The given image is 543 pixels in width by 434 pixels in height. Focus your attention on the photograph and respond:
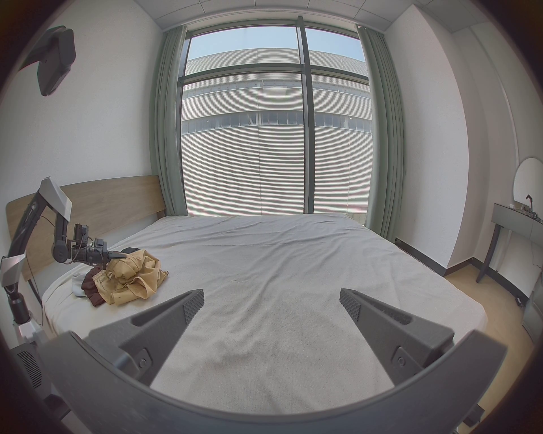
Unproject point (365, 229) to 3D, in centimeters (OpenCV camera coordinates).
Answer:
(72.6, 8.9, 101.0)

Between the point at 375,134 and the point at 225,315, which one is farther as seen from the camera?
the point at 375,134

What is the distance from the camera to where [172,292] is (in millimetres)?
445

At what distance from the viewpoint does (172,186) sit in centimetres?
137.3

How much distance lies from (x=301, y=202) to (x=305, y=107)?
1014mm

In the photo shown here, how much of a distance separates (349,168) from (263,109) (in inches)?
43.71

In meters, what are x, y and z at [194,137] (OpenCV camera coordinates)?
(-0.845, -0.886, 1.394)

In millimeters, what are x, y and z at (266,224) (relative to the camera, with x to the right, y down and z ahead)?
(-38, 59, 1181)

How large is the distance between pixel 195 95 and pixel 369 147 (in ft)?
6.73

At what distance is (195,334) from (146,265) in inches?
15.46

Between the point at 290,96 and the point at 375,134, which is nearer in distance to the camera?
the point at 375,134

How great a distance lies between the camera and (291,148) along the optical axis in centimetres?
146.1

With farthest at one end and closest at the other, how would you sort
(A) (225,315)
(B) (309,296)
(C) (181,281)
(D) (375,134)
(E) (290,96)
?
(E) (290,96), (D) (375,134), (C) (181,281), (B) (309,296), (A) (225,315)

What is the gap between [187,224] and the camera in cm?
119.7

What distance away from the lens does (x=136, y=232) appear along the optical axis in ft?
3.38

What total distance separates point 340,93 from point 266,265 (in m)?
1.82

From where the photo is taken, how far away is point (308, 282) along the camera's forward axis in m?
0.51

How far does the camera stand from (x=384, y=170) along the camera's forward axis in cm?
125.2

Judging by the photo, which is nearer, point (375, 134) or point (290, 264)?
point (290, 264)

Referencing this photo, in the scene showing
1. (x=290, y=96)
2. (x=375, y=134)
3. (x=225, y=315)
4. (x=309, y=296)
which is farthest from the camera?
(x=290, y=96)

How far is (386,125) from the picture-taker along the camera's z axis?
3.698 feet

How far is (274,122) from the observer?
138.4cm

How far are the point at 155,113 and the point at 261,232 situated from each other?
1713 millimetres
